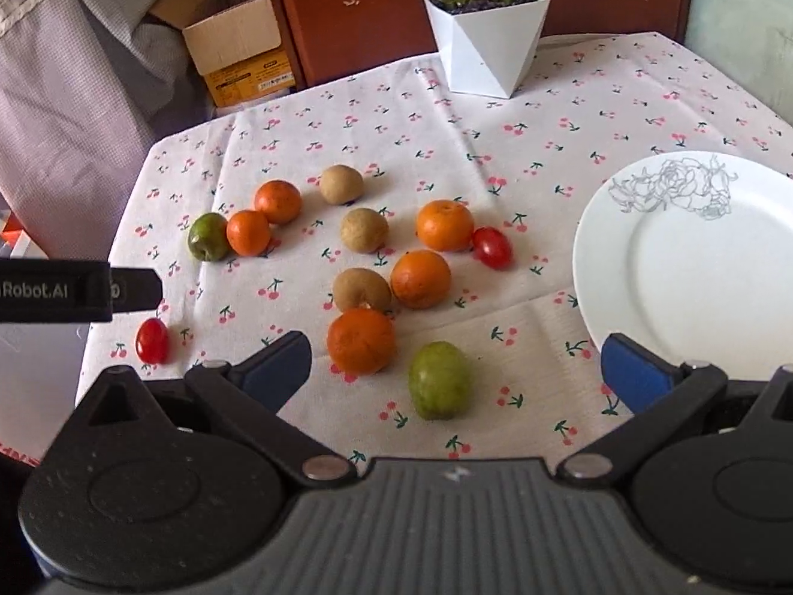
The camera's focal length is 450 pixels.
Is the green fruit at column 440, row 380 too wide for the robot's fingers, which open to 50 mm?

no

Please say whether the tan fruit at column 361, row 288 appears left or right of the white faceted plant pot at column 487, row 44 in the photo.

left

If the robot picked up the cherry-print cloth at column 522, row 116, would it need to carry it left or right to reach the large orange at column 362, row 339?

left

Moving the large orange at column 362, row 339 so it sits at the white faceted plant pot at column 487, row 44: farther from the camera, or closer to the camera?

farther

The white faceted plant pot at column 487, row 44 stays put; to reach it, must the white plate at column 732, row 356 move farther from the camera or closer to it?

farther

